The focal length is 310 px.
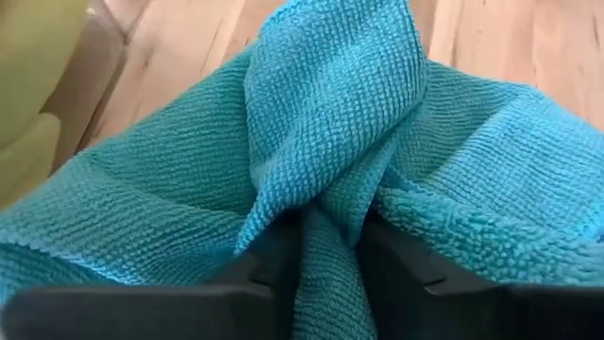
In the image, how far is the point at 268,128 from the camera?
9.6 cm

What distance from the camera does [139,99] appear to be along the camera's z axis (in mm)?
115

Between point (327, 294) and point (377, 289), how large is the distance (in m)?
0.01

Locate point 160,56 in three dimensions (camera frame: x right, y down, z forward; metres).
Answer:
(-0.057, -0.046, 0.120)

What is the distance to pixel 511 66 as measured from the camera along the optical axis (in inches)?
4.56

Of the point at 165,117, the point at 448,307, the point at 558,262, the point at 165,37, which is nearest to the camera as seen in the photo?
the point at 448,307

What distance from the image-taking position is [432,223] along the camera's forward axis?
82 millimetres

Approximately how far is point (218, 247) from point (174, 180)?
0.03m

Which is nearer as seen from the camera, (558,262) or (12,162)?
(558,262)

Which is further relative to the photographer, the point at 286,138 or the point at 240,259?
the point at 286,138

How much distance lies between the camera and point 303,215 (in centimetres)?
9.1

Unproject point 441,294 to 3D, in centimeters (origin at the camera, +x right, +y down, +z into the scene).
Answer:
(2.4, 2.2, 5.4)

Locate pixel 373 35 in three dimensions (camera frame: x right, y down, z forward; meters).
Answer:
(0.021, -0.041, 0.091)

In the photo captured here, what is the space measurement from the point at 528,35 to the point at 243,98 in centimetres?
11.4

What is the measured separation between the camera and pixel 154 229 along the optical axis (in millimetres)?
84

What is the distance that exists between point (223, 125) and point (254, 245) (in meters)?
0.05

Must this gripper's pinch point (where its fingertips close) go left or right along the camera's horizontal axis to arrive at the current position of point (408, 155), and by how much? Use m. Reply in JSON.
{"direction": "right", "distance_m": 0.024}

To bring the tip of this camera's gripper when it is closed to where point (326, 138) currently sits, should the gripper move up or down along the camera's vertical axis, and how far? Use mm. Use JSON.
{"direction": "up", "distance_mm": 29}

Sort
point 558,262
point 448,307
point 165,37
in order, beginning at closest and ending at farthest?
point 448,307 → point 558,262 → point 165,37

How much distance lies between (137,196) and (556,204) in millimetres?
125

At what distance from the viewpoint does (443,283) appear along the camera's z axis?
0.190 ft

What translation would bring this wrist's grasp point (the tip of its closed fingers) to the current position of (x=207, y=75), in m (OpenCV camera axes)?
(-0.048, -0.057, 0.008)

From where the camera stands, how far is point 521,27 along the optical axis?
11.9 cm

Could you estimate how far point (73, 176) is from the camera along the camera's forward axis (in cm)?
8.7

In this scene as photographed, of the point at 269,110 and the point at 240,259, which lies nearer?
the point at 240,259

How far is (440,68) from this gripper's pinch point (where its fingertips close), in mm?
71

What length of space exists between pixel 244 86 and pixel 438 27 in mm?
80
